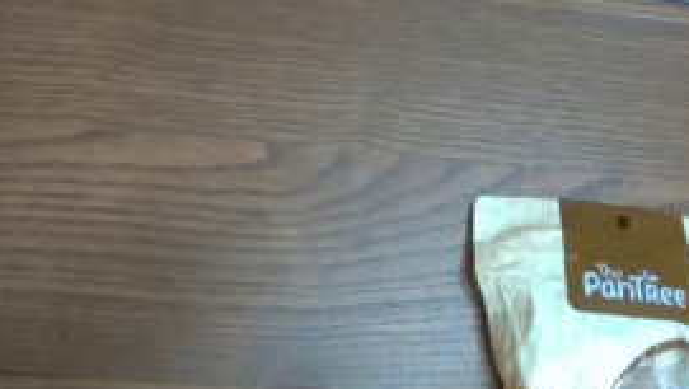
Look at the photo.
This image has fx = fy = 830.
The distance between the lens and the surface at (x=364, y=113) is 0.434 m.
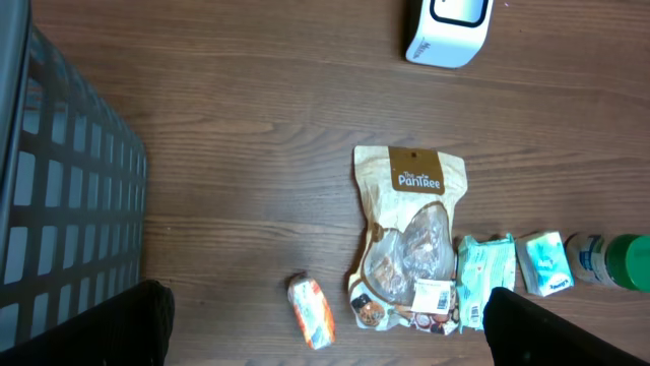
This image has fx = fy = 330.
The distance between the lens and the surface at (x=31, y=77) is 0.154 m.
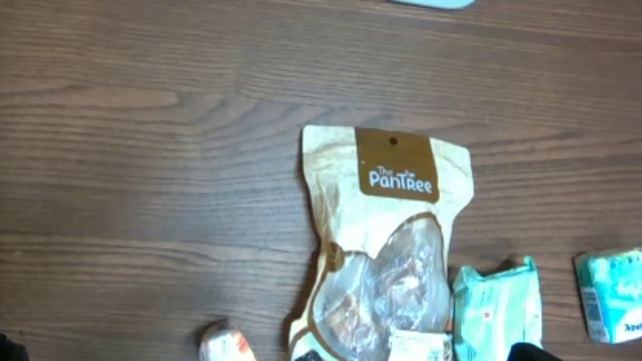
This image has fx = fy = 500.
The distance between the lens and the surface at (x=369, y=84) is 0.452 m.
